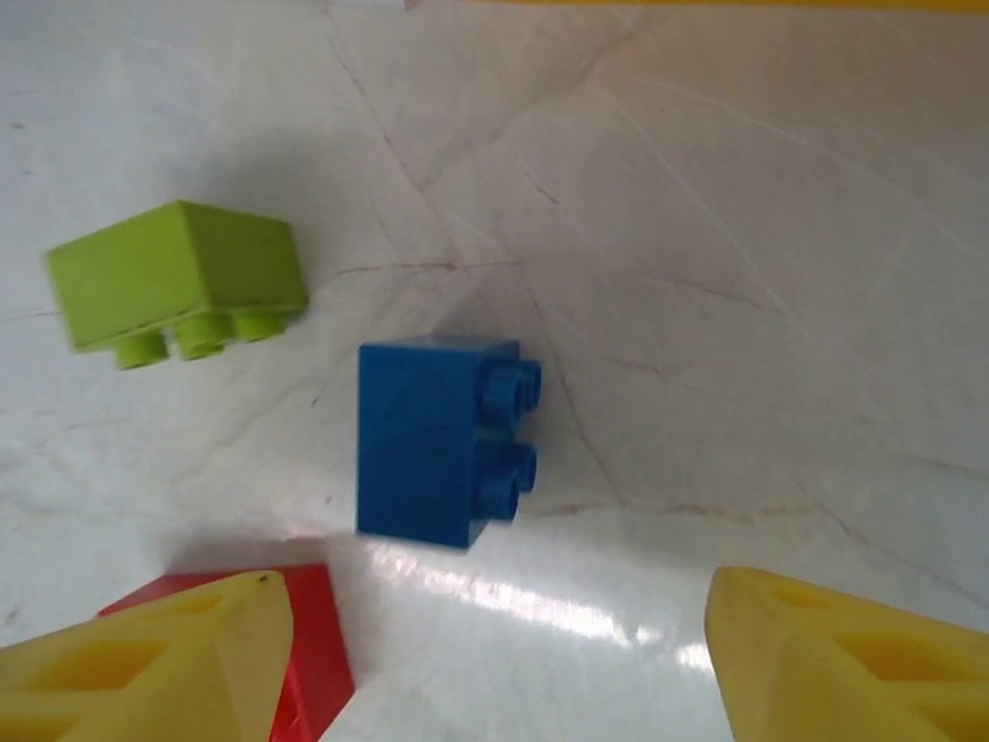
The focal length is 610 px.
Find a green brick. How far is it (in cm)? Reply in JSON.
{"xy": [178, 279], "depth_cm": 10.2}
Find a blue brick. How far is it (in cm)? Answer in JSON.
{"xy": [433, 441], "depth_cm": 9.4}
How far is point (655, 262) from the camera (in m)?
0.111
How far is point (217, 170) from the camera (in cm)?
13.3
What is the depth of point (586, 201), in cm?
11.3
